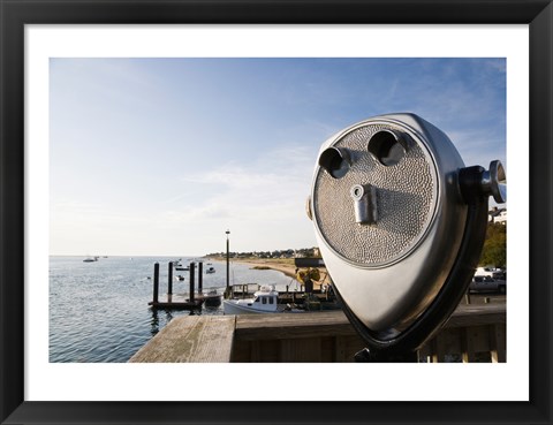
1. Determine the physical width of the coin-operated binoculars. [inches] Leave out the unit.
15.2
